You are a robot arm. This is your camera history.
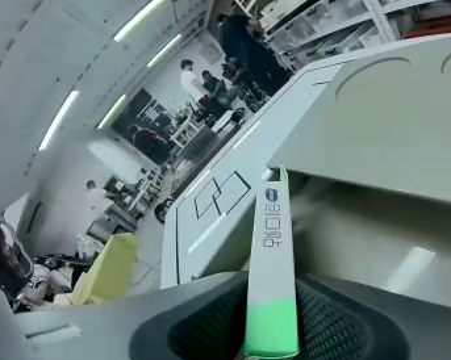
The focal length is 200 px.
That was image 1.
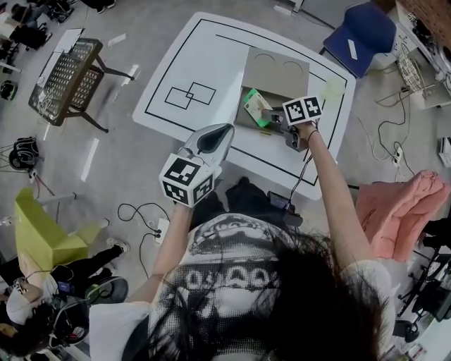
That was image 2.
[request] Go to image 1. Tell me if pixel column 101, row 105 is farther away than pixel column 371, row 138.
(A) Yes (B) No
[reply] A
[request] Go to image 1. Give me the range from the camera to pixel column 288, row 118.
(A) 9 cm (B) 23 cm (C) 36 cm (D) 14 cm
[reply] C
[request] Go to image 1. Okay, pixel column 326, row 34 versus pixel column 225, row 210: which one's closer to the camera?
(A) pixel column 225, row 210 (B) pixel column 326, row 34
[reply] A
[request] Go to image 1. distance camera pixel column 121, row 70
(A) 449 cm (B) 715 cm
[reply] A
